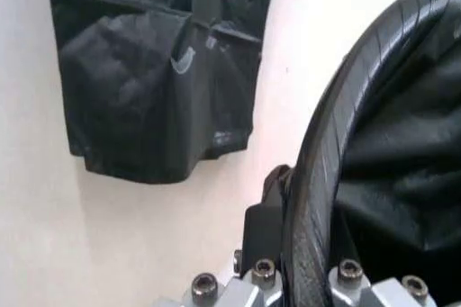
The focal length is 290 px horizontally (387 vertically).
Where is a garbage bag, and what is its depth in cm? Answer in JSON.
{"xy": [159, 57], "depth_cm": 30.1}
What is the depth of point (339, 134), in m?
0.102
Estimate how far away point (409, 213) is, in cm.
16.3
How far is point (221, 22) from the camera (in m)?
0.384
